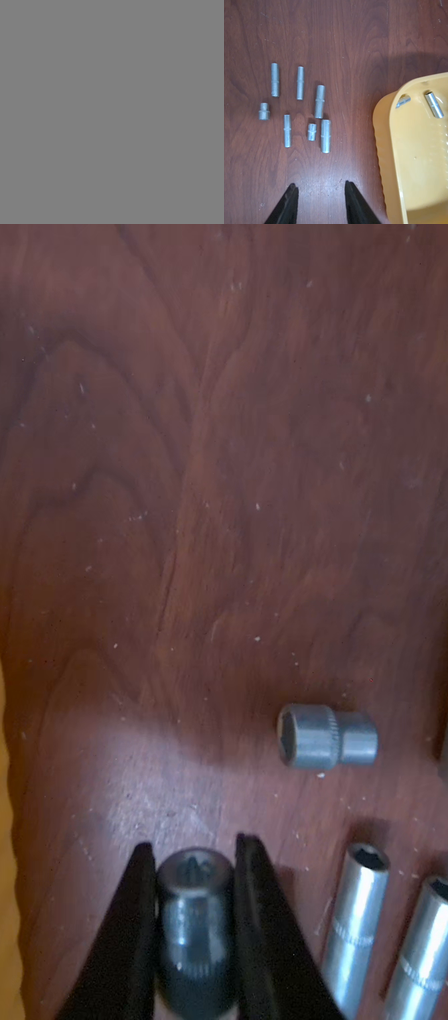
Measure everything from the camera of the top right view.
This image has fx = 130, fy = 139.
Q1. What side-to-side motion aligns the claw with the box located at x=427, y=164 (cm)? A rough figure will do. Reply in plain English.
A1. Should be 19 centimeters to the right.

